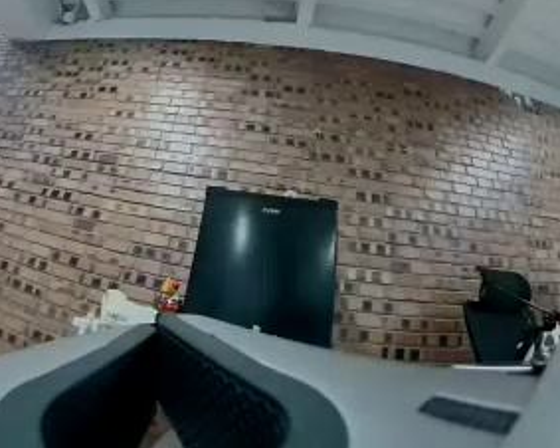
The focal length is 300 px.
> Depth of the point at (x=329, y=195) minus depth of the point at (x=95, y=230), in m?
It's 0.31 m farther away.
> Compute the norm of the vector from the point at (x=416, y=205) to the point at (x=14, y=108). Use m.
~2.38 m
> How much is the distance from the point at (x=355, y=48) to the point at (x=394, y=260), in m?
Looks like 1.36 m.
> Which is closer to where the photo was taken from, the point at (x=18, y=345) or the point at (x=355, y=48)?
The point at (x=18, y=345) is closest.
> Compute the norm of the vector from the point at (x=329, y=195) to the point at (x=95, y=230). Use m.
About 1.10 m apart.
